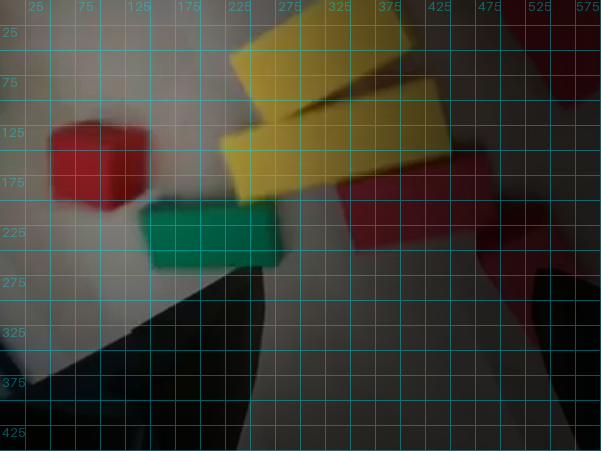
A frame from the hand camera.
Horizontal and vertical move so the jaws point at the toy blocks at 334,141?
1.5 centimetres to the left / 0.1 centimetres up
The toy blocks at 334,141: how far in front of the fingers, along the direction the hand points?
11.0 centimetres
